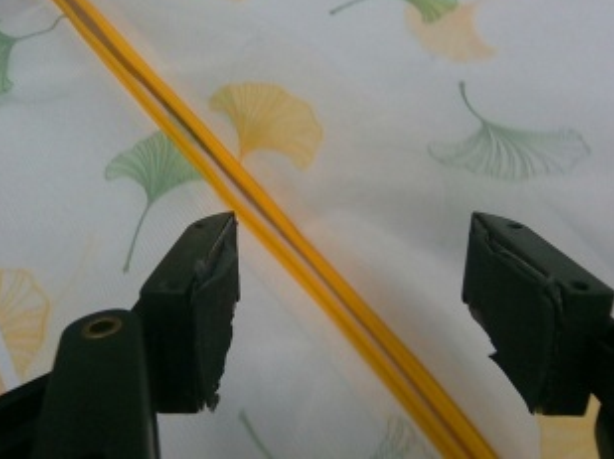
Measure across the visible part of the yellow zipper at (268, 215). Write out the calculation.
Physical size ≈ 1.3 cm
Edge pixels: (253, 229), (278, 207)
Size in the image = √((278 − 253)² + (229 − 207)²) = 33 px
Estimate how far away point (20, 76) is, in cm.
21.8
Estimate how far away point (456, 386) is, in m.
0.13
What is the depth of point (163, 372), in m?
0.07
